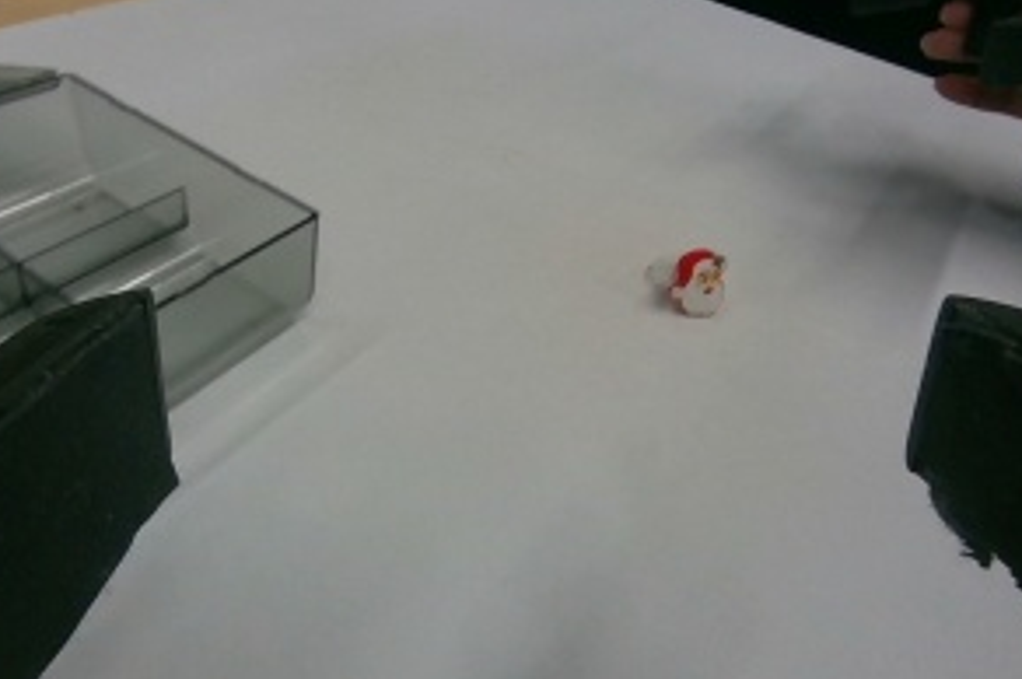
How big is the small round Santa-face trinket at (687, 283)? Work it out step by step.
Real span ≈ 2.3 cm
Edges: (687, 253), (687, 313)
Span in the image = 313 − 253 = 60 px
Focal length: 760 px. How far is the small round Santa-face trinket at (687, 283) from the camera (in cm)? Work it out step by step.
Depth = focal length × real span ÷ span in the image = 760 × 2.3 ÷ 60 = 29.1 cm
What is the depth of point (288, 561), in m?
0.192
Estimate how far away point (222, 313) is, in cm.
21.5
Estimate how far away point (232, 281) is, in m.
0.210
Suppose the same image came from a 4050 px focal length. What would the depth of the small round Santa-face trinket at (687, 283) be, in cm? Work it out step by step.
Depth = focal length × real span ÷ span in the image = 4050 × 2.3 ÷ 60 = 155.2 cm
